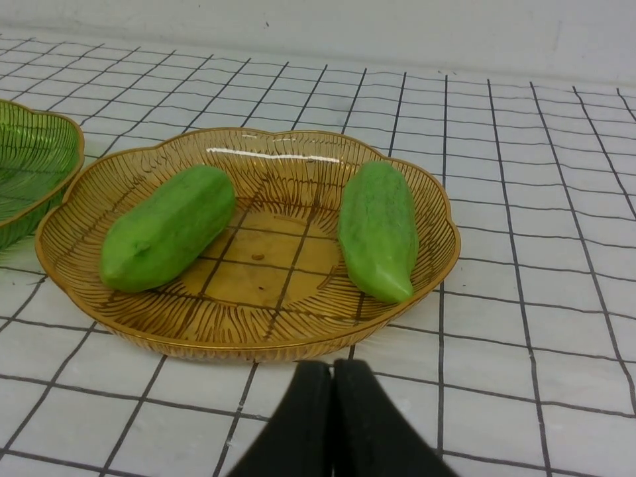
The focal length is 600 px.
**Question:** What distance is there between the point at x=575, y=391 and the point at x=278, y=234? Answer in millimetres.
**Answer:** 214 mm

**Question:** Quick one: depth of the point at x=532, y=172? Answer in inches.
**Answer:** 21.0 in

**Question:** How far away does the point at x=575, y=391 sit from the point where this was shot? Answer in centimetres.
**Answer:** 31.4 cm

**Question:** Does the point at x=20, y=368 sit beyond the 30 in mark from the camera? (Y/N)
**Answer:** N

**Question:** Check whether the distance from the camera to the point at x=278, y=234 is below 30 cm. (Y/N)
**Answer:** N

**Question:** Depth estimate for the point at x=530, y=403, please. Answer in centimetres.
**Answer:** 30.7 cm

